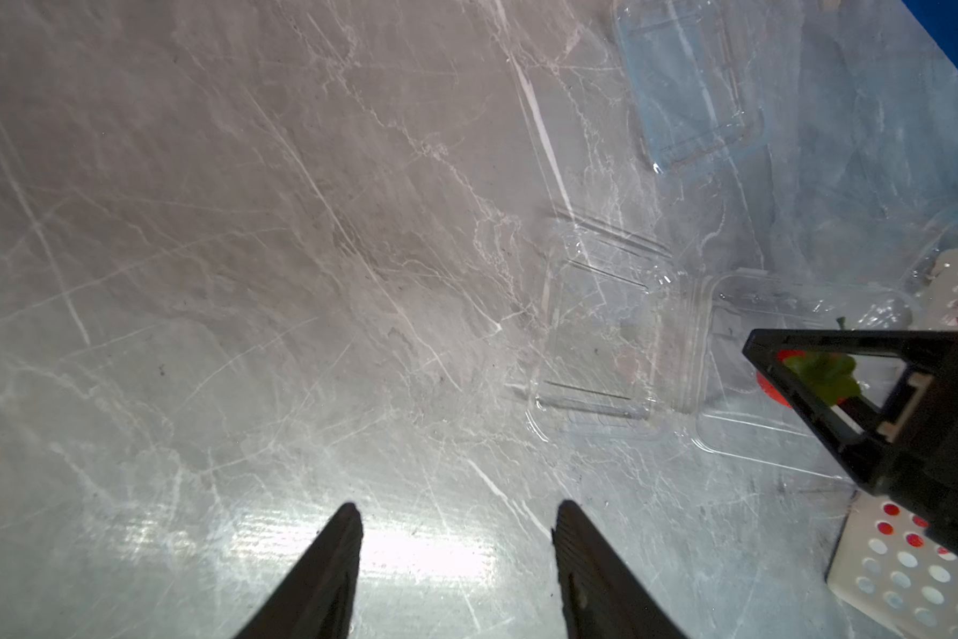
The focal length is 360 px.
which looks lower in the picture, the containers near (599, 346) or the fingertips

The fingertips.

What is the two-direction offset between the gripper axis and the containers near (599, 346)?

Right 8.1 centimeters; down 2.3 centimeters.

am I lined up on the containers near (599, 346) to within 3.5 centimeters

No.

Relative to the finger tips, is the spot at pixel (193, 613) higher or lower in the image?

Lower.

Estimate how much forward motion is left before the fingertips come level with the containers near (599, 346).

12.2 centimeters.

